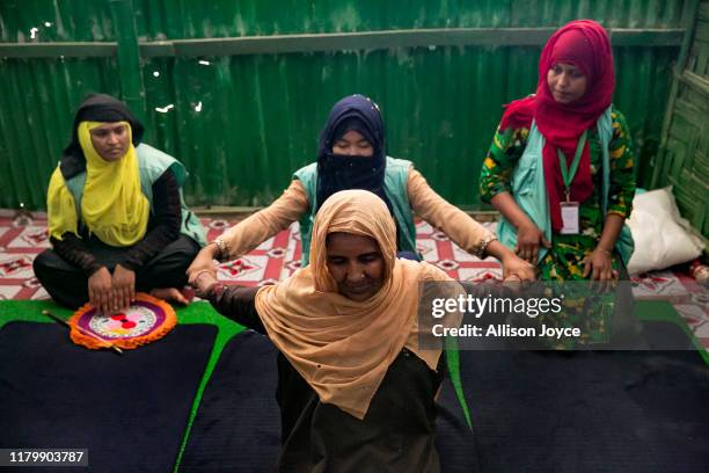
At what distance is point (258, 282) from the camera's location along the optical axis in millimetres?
3680

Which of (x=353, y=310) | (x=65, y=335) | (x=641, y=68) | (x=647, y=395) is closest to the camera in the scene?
(x=353, y=310)

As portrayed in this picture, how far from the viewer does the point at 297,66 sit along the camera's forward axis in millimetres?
4145

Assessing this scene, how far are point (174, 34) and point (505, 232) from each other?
2546 millimetres

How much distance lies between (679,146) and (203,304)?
9.84 feet

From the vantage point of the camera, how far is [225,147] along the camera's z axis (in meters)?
4.41

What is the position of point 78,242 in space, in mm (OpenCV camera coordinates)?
(-1423, 33, 3256)

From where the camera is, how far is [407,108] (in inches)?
167

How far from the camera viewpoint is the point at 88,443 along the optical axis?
7.94 feet

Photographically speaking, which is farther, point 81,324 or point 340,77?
point 340,77

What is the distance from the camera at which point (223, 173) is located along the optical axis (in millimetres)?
4496

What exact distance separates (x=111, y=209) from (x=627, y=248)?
2.53 metres

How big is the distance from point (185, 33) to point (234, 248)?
7.53ft

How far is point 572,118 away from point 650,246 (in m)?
1.31

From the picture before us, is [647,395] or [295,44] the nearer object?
[647,395]

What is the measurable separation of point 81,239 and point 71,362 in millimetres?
712

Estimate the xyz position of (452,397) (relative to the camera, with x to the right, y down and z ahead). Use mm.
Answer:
(399, 654, 2576)

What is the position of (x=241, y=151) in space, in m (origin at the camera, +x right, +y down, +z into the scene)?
(-0.79, -0.59, 4.42)

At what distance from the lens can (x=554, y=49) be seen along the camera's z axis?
2.54m

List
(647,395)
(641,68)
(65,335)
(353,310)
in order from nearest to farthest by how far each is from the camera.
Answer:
1. (353,310)
2. (647,395)
3. (65,335)
4. (641,68)

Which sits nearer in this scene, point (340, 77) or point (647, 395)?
point (647, 395)

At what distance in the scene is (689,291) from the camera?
3445 mm

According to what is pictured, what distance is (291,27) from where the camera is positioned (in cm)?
405
